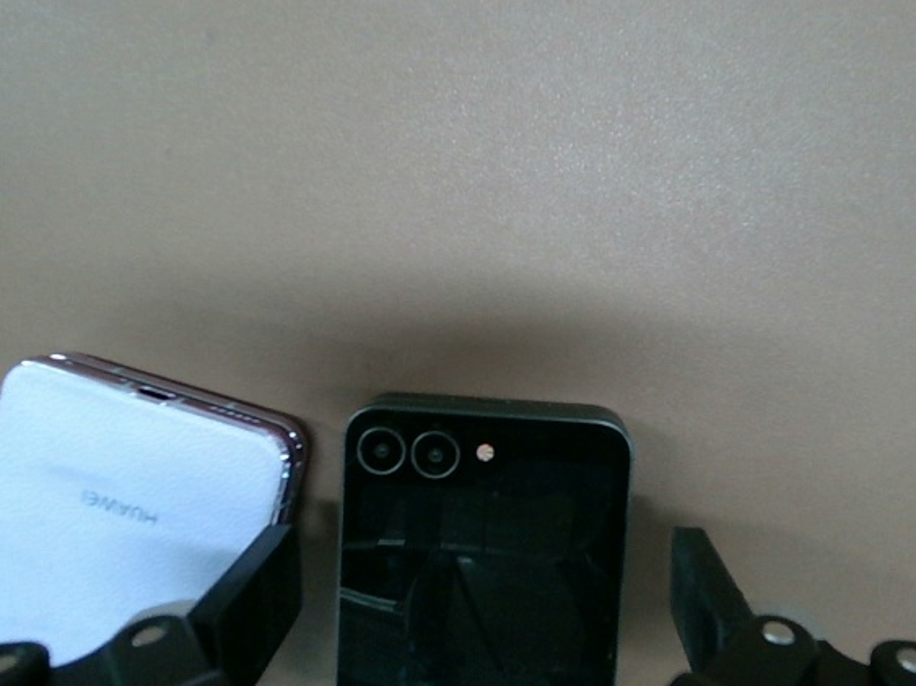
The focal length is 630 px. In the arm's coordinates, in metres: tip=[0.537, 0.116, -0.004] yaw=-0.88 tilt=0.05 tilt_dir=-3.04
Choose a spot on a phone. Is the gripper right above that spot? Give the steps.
Phone: pixel (485, 506)
Going straight down, the gripper lands at: (486, 541)
Offset right in the image: about 0.001 m
Offset up in the image: about 0.014 m
Image right, in the arm's axes = (cos(yaw), sin(yaw)) = (cos(-0.88), sin(-0.88)) = (0.637, -0.771)
Image up, in the arm's axes = (-sin(yaw), cos(yaw)) = (0.771, 0.637)
Move = offset right * image right + offset up * image up = 0.001 * (0.637, -0.771) + 0.014 * (0.771, 0.637) = (0.011, 0.008) m
Target = tip + move = (0.537, 0.116) + (0.011, 0.008) = (0.548, 0.124) m
Distance to move = sqrt(0.011^2 + 0.008^2) = 0.014 m
Lined up (within 0.02 m)? 0.014 < 0.02, so yes
